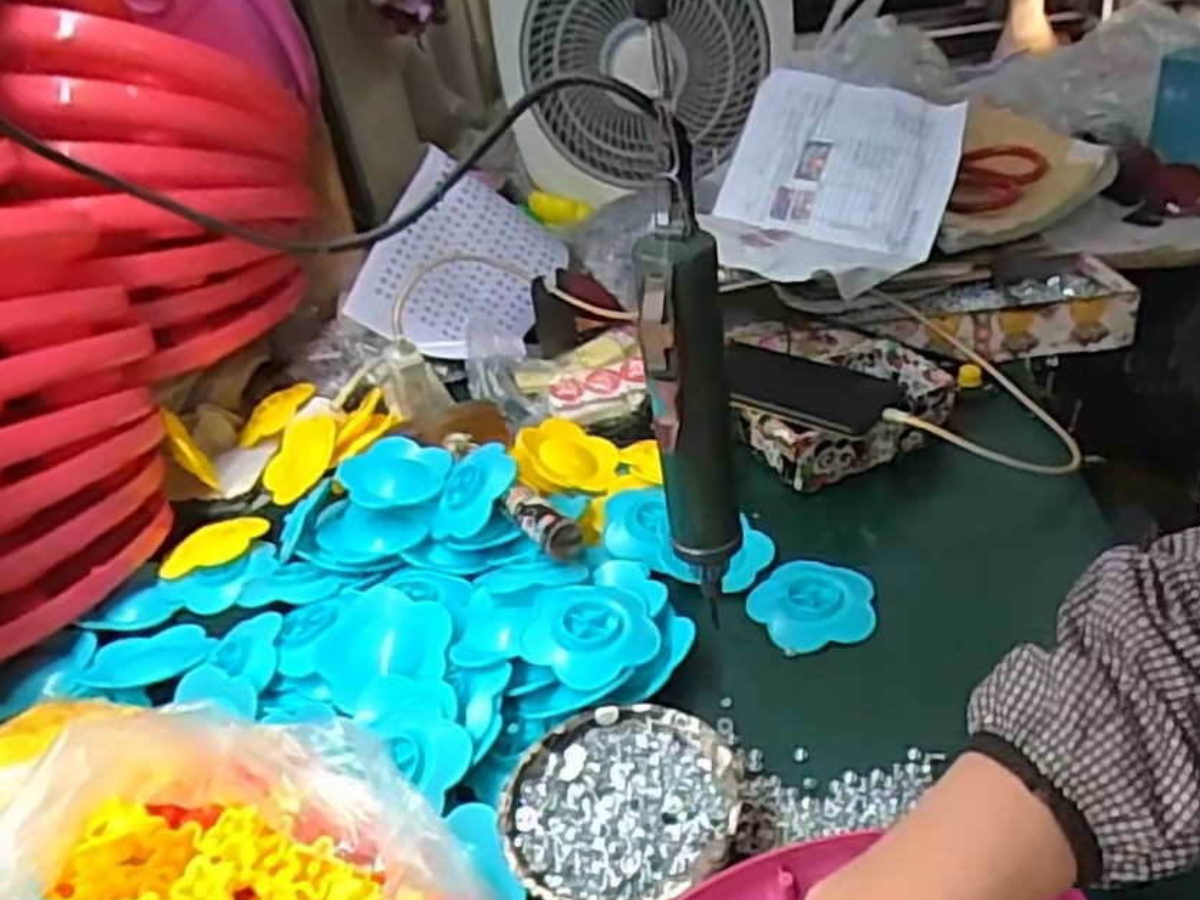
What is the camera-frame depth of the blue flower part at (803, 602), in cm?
60.5
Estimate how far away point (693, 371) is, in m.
0.47
